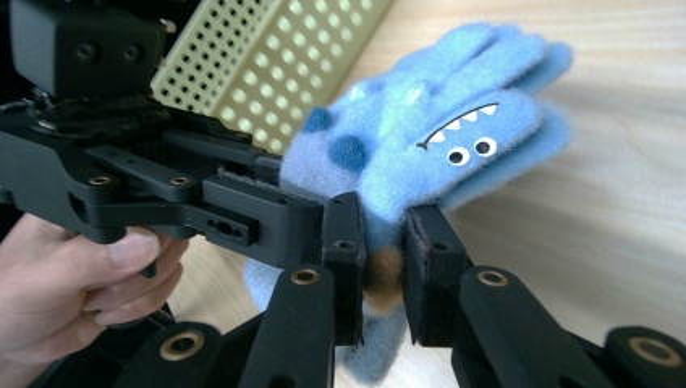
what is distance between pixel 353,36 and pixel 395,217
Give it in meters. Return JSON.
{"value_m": 0.240}
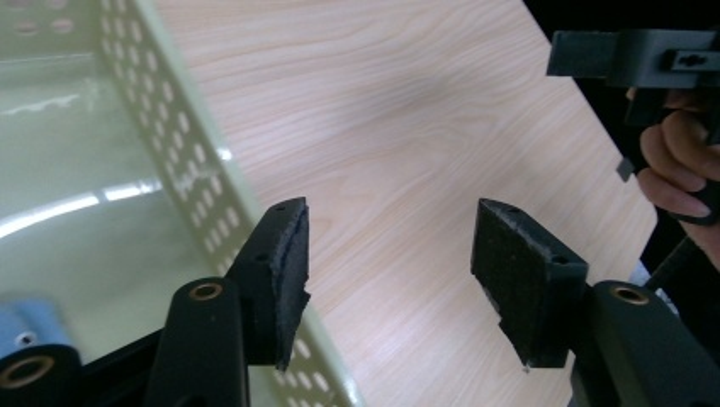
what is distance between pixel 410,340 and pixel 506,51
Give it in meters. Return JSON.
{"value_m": 0.370}
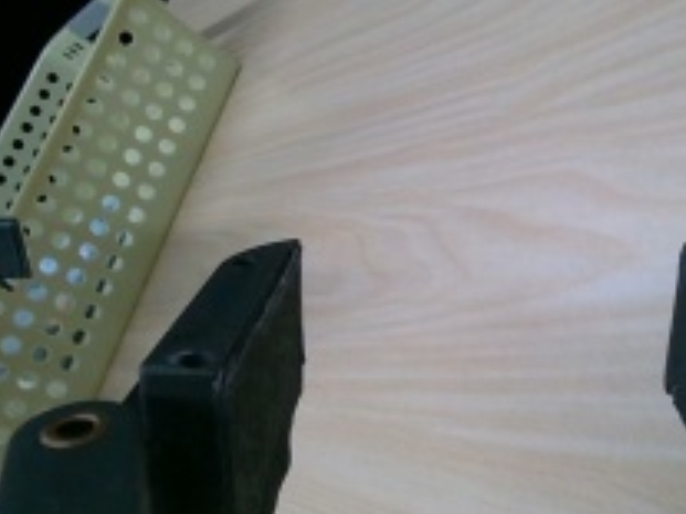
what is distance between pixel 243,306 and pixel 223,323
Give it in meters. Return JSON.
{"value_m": 0.004}
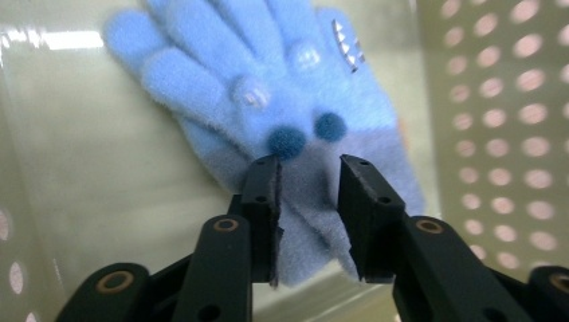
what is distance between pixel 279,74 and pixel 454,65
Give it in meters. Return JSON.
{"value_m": 0.111}
